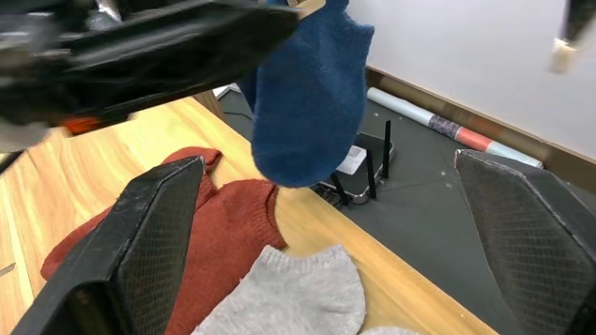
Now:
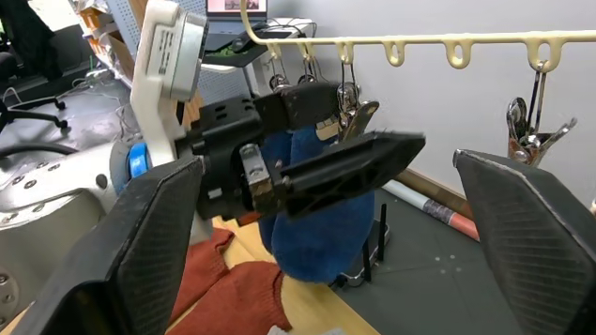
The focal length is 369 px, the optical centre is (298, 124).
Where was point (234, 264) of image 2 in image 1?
[222, 183]
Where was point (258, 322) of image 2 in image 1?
[250, 242]
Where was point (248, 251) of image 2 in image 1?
[237, 170]
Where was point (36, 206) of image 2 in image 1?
out of view
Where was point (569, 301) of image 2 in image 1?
on the gripper
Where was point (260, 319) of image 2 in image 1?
[252, 239]
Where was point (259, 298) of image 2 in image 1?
[251, 218]
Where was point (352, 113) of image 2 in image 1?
moved
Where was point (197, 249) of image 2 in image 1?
hidden
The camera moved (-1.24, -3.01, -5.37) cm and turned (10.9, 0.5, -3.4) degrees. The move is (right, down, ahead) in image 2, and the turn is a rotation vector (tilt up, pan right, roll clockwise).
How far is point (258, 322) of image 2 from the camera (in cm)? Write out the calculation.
In image 1: (250, 242)
Lens distortion: small
With the camera's turn undone = (250, 242) rotated by (-10.9, -0.5, 3.4) degrees = (233, 322)
Parallax in x = 233 - 258 = -25 px
Pixels from centre = 233 - 298 = -65 px
Depth = (focal length * move right - pixels from centre * move ahead) / parallax = (369 * (-1.24) - (-65) * (-5.37)) / (-25) = (-457.56 - 349.05) / (-25) = -806.61 / (-25) = 32.3 cm
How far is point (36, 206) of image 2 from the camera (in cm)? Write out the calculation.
In image 1: out of view, so can't triangulate
Depth ≈ 16.3 cm
